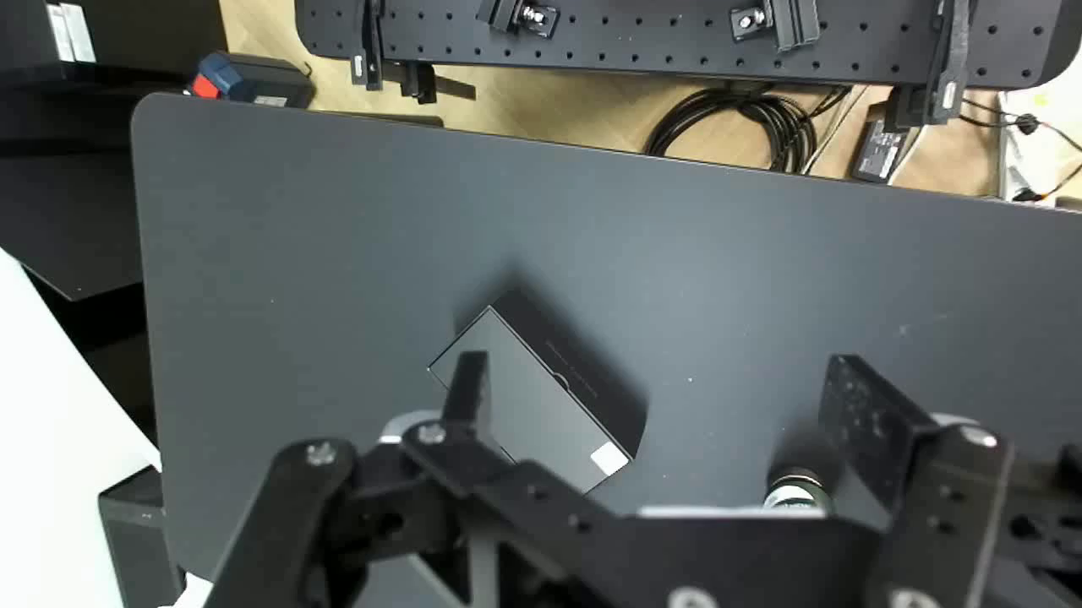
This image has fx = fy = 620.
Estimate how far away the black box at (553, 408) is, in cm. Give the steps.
Actual size ≈ 19.8 cm
Edges: (467, 327), (618, 469)
Size in pixels = √((618 − 467)² + (469 − 327)²) = 207 px
Distance from the camera = focal length × actual size / size in pixels = 620 × 19.8 / 207 = 59.3 cm
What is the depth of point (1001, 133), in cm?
99.0
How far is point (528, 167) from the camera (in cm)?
61.8
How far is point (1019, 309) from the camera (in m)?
0.525
